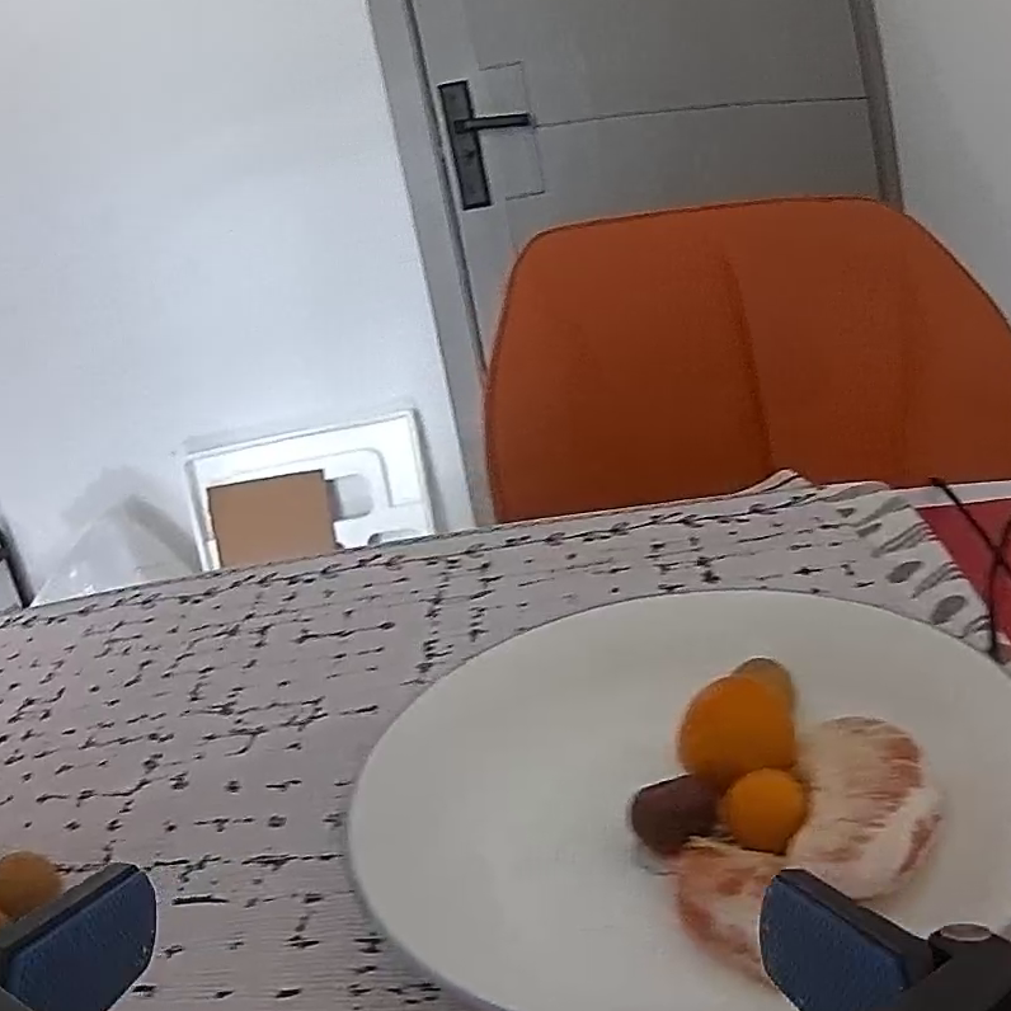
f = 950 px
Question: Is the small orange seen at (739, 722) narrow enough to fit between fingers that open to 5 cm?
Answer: yep

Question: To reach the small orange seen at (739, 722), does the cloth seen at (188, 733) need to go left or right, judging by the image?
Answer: right

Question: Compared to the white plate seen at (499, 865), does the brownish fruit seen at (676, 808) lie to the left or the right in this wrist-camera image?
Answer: right

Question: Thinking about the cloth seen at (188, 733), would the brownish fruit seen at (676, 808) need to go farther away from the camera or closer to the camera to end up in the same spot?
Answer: farther

